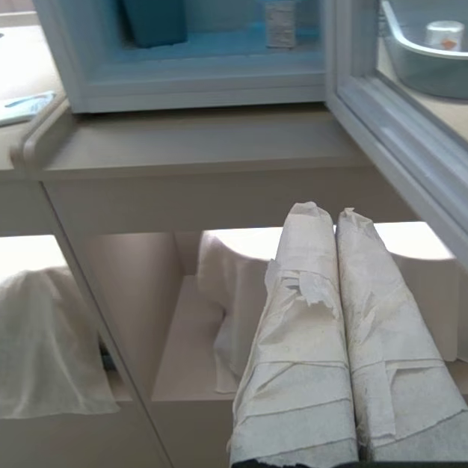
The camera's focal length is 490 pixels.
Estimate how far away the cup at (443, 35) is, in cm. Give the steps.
Real size ≈ 4.8 cm
Endpoints: (426, 34), (463, 37)
Size in the image = √((463 - 426)² + (37 - 34)²) = 37 px
Depth = focal length · real size / size in the image = 490 · 4.8 / 37 = 63.6 cm
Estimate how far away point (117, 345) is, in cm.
79.2
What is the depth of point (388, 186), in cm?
57.5
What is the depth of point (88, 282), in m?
0.704
